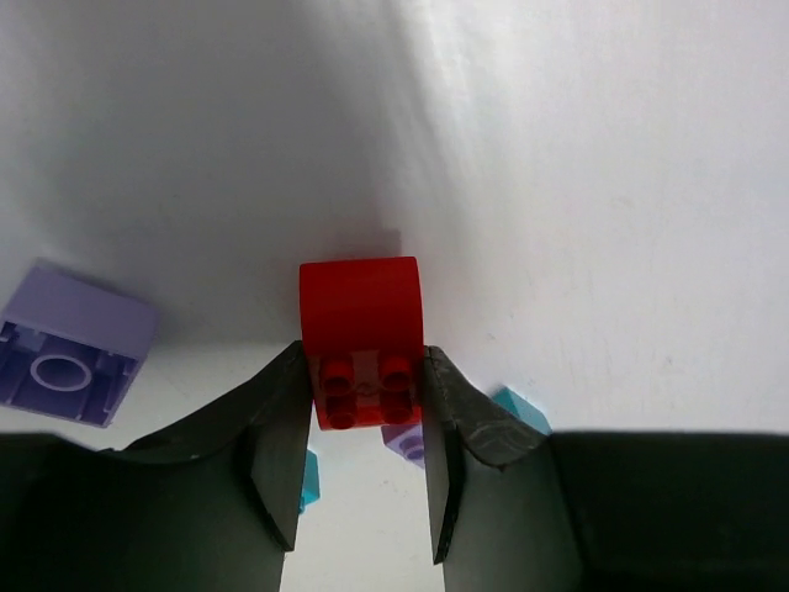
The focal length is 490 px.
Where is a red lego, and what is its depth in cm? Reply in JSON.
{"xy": [363, 338], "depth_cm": 12.8}
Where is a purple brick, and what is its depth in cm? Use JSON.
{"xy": [75, 339], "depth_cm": 11.3}
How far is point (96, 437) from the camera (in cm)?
16.8
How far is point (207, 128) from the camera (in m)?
0.110
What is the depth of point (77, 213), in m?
0.117
